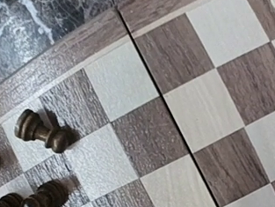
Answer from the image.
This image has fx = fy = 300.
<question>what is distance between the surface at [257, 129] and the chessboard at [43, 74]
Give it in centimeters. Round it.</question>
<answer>11 centimetres</answer>
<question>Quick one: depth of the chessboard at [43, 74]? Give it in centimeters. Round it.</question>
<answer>16 centimetres</answer>
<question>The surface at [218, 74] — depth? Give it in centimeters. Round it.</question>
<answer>14 centimetres</answer>
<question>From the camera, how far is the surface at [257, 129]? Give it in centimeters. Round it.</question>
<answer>13 centimetres</answer>
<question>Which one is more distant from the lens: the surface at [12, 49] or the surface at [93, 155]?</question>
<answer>The surface at [12, 49]</answer>
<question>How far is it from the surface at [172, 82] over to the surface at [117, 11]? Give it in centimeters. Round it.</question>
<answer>5 centimetres</answer>
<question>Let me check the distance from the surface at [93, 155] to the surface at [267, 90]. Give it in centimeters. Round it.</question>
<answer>9 centimetres</answer>
